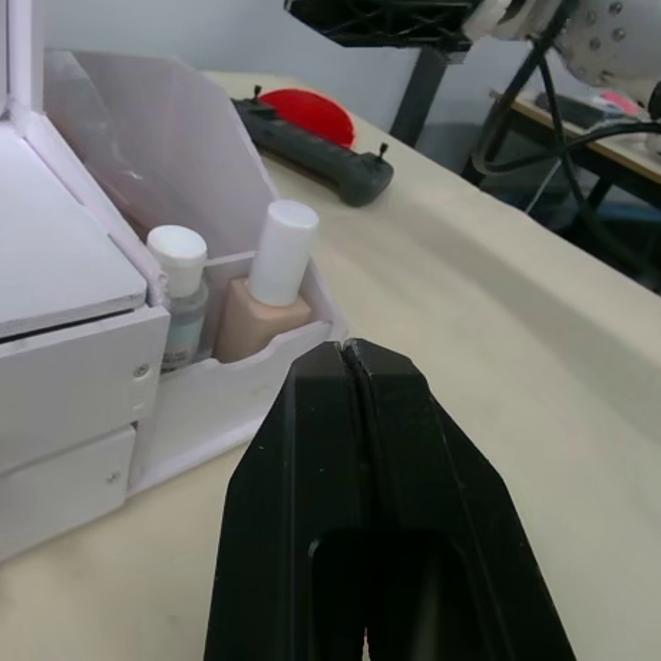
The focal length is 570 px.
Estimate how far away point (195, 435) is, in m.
0.259
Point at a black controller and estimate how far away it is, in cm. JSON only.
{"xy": [359, 177], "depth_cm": 54.2}
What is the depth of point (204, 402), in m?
0.249
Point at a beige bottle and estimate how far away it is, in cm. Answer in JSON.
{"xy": [264, 306], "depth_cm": 26.7}
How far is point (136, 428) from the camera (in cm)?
21.9
